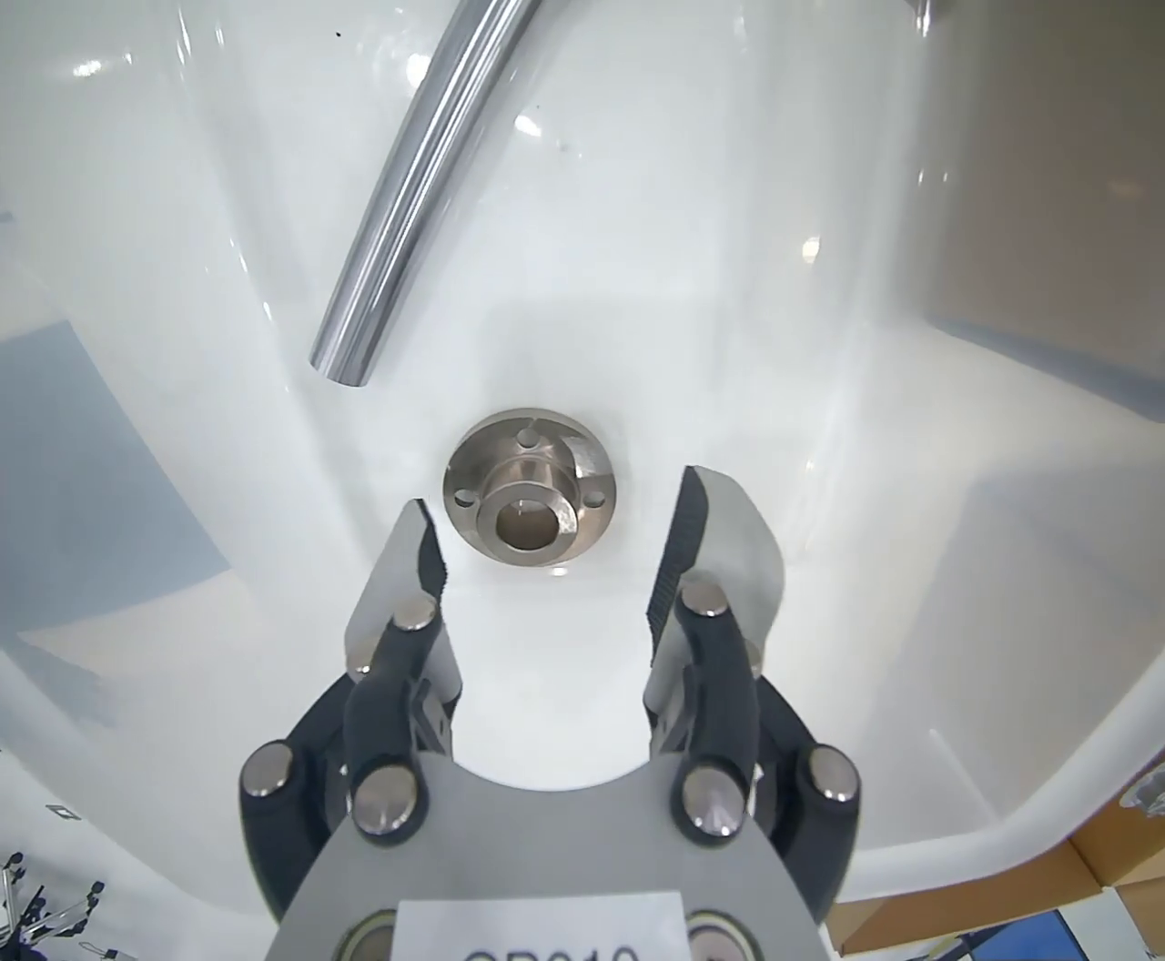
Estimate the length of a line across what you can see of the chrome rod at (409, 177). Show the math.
True size ≈ 1.7 cm
Edge pixels: (383, 165), (444, 194)
Size in pixels = sqrt((444 - 383)^2 + (194 - 165)^2) = 68 px
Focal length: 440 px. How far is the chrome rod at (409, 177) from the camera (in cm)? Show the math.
Depth = focal length * true size / size in pixels = 440 * 1.7 / 68 = 11.0 cm
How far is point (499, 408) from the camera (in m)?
0.150
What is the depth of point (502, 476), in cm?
14.2
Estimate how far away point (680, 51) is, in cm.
10.1
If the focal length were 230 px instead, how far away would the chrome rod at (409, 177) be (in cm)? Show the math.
Depth = focal length * true size / size in pixels = 230 * 1.7 / 68 = 5.8 cm
